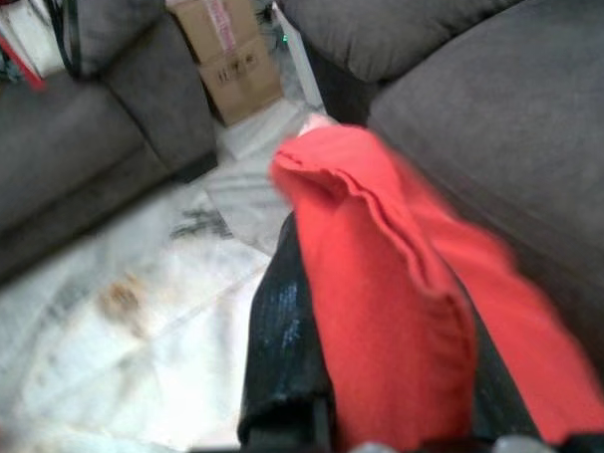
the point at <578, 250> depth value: 377 mm
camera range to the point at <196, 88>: 1026 mm
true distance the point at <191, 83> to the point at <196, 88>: 18 mm
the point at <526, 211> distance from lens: 413 mm
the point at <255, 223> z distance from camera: 1029 mm
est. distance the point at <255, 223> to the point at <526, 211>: 708 mm
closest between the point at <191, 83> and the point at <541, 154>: the point at <541, 154>
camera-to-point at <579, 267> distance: 380 mm
